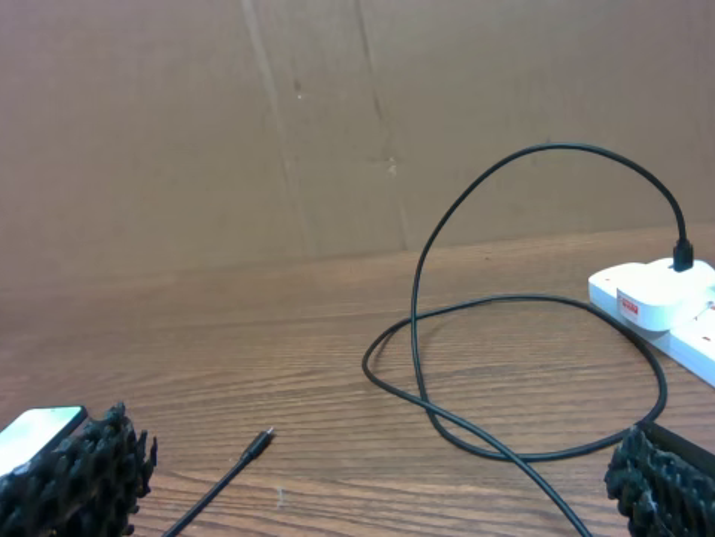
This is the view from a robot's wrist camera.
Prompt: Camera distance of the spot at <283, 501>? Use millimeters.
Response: around 326 mm

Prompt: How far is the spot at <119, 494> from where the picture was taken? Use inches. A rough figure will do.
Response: around 3 in

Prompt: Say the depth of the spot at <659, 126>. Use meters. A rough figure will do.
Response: around 0.51 m

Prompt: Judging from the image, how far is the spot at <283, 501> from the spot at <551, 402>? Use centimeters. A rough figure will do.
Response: around 20 cm

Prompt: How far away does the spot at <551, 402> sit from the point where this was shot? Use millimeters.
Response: around 344 mm

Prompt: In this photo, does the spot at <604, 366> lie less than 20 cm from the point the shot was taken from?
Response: no

